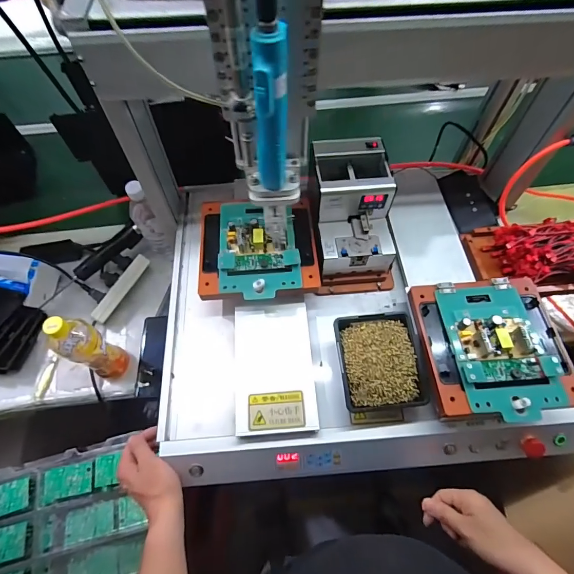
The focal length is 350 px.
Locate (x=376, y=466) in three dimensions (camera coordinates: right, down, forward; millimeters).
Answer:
(133, 268, 529)

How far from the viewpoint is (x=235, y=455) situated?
0.530 metres

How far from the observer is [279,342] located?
0.573m

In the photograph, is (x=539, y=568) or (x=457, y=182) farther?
(x=457, y=182)

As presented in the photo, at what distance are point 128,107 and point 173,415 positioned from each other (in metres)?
0.452

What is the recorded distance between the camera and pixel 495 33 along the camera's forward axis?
65.2 cm

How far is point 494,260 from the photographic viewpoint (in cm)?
66.5

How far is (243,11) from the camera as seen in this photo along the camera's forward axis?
0.311 metres

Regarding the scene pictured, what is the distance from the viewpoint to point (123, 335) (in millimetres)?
759

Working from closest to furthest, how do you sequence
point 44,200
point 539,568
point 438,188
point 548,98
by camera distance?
point 539,568
point 548,98
point 438,188
point 44,200

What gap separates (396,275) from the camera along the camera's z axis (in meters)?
0.650

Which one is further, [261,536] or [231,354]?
[261,536]

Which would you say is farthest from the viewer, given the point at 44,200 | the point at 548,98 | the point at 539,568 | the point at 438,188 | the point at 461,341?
the point at 44,200

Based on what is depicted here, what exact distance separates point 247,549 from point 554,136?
1.332 metres

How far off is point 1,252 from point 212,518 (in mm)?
958

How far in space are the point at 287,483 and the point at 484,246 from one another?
101.6 cm

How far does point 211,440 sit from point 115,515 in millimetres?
435

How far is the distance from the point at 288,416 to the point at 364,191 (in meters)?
0.369

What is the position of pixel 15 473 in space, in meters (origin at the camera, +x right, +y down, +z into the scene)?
(-0.591, 0.405, 0.771)

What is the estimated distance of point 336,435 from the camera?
0.526m

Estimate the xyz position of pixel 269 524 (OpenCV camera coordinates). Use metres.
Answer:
(-0.058, 0.784, 1.170)

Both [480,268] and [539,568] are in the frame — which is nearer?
[539,568]

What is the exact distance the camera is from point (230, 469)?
20.76 inches
